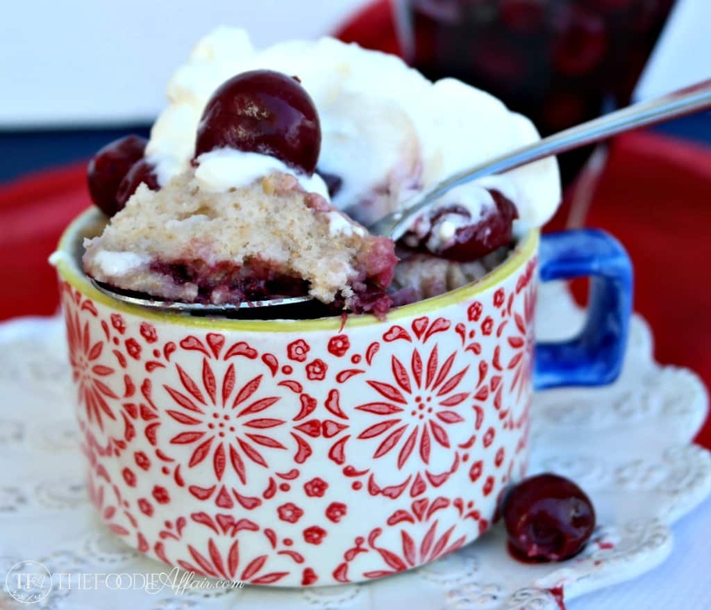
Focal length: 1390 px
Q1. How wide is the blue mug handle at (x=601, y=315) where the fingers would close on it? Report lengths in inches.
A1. Roughly 0.9 inches

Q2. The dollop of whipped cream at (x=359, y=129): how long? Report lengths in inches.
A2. Roughly 3.2 inches

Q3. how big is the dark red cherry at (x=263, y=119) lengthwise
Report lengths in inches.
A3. Roughly 0.9 inches

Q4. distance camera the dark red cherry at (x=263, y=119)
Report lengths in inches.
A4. Roughly 10.1 inches

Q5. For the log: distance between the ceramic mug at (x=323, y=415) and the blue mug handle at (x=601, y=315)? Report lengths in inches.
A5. Roughly 3.5 inches

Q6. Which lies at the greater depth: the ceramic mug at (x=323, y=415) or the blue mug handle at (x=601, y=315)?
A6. The blue mug handle

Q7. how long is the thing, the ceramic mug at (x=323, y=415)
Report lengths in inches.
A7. Roughly 4.1 inches

